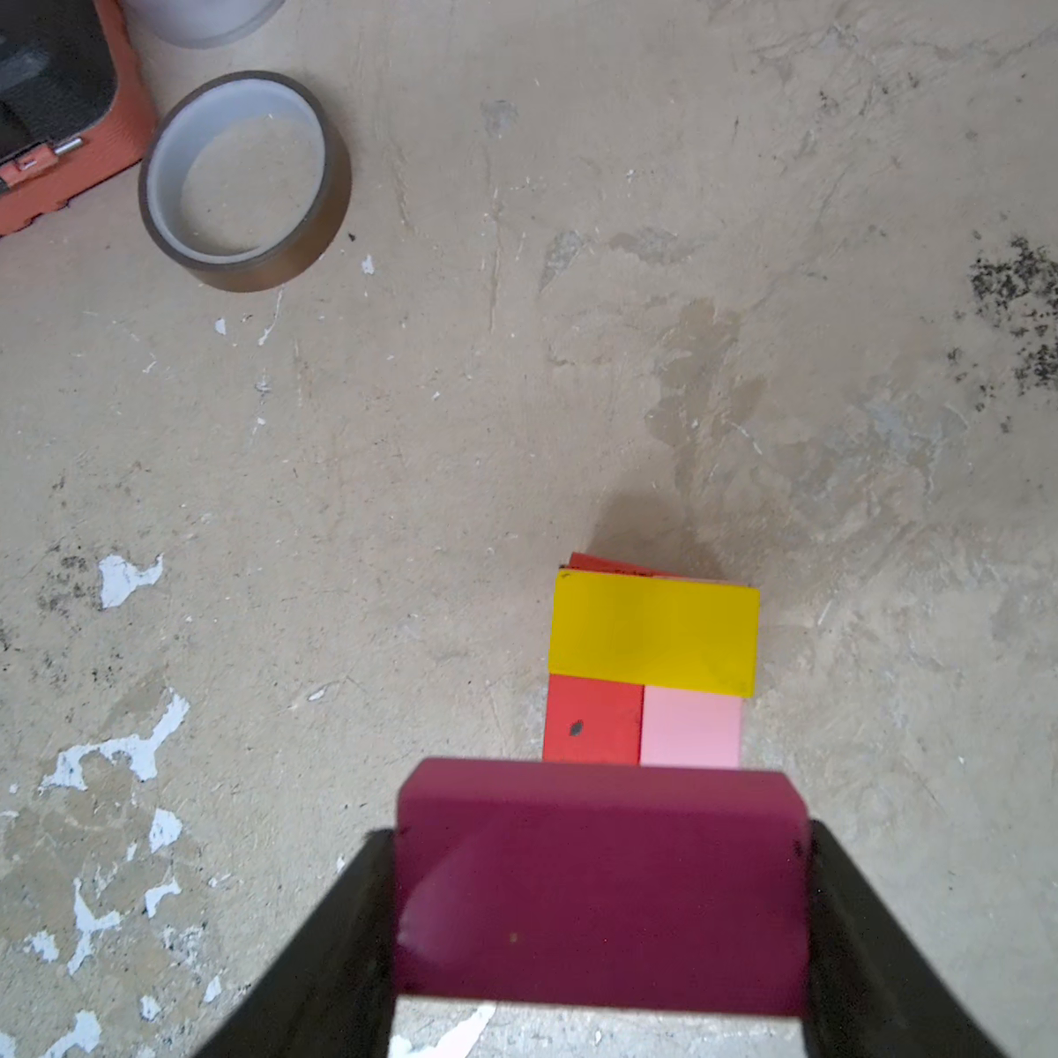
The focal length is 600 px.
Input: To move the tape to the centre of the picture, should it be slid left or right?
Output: right
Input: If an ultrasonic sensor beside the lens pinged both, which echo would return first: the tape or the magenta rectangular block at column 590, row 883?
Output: the magenta rectangular block
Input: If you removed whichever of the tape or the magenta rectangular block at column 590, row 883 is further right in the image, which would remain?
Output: the tape
